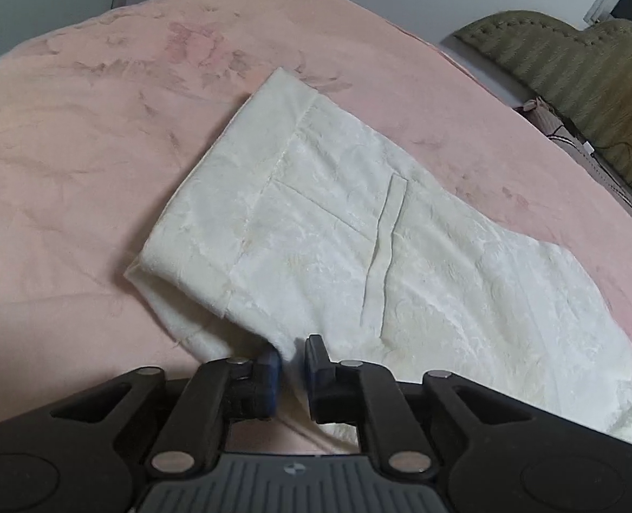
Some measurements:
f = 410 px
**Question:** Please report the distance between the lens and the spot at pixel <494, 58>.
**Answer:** Approx. 125.2 centimetres.

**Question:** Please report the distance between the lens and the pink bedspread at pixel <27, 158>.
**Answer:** Approx. 16.4 centimetres.

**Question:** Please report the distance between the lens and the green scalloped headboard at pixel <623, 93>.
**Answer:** Approx. 114.5 centimetres.

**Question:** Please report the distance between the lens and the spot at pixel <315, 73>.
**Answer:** Approx. 35.2 centimetres.

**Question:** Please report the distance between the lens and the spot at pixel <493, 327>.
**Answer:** Approx. 21.7 centimetres.

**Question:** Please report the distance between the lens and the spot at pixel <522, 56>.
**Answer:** Approx. 121.1 centimetres.

